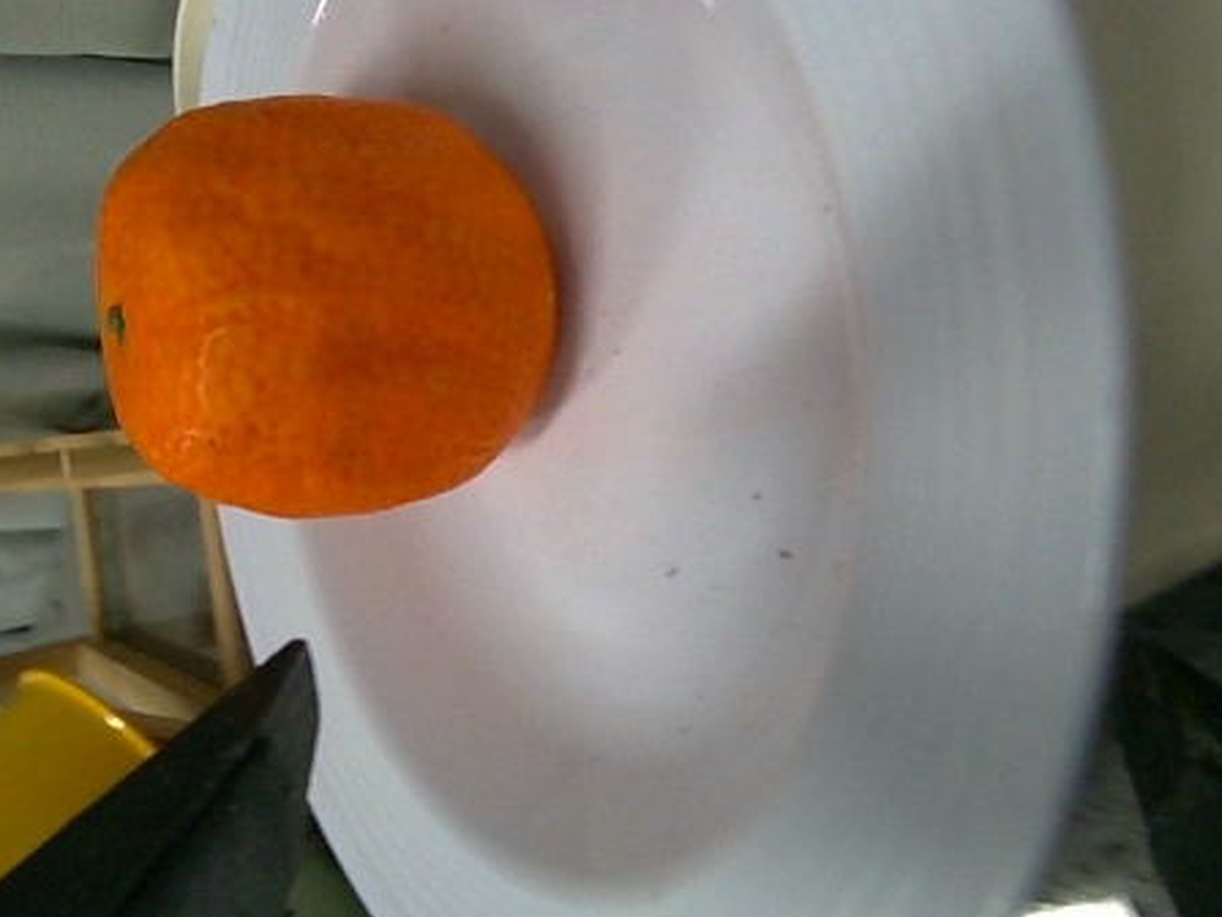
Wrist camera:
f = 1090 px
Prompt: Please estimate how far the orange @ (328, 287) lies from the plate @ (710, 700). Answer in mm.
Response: That's roughly 82 mm.

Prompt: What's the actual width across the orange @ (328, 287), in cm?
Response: That'd be about 7.0 cm.

